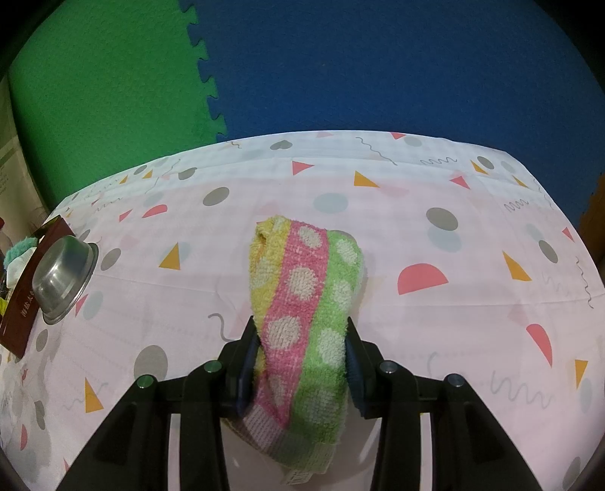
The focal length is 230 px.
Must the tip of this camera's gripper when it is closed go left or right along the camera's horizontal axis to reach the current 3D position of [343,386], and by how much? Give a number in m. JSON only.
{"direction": "right", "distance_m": 0.017}

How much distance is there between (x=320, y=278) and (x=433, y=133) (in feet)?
1.140

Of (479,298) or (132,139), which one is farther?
(132,139)

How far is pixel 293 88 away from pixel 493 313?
36.3cm

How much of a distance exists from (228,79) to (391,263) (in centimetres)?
35.8

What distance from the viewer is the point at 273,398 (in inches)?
3.16

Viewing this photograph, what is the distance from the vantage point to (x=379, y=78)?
245mm

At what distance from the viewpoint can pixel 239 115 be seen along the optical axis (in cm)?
32.0

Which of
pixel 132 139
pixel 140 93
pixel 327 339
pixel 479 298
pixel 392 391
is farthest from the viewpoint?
pixel 132 139

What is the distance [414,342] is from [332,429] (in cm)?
6.5

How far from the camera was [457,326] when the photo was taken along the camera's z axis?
0.362 feet

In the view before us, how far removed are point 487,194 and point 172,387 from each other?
0.313 m

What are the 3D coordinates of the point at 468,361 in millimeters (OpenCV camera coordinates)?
(96, 57, 95)

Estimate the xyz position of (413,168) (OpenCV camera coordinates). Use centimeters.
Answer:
(13.2, -10.5, 22.8)

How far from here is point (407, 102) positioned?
262mm

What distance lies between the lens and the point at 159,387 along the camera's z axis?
64mm

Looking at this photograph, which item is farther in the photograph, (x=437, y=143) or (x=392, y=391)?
(x=437, y=143)

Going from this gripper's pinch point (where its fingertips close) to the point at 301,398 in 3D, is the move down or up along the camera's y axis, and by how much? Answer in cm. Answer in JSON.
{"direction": "down", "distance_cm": 1.8}

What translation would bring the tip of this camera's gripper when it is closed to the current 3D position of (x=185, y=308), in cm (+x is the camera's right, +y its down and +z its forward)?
(-7.8, -0.4, 1.5)

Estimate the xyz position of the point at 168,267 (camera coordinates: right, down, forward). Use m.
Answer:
(-0.108, 0.006, 0.172)

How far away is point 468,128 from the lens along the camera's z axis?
0.262m

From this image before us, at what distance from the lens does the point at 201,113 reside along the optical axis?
1.040ft

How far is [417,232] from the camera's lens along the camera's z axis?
0.163 meters

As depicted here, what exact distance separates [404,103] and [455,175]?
14.7 cm

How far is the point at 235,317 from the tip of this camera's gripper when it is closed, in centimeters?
4.0

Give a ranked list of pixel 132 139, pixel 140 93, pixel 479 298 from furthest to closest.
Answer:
pixel 132 139 > pixel 140 93 > pixel 479 298

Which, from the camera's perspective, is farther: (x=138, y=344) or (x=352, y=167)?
(x=352, y=167)
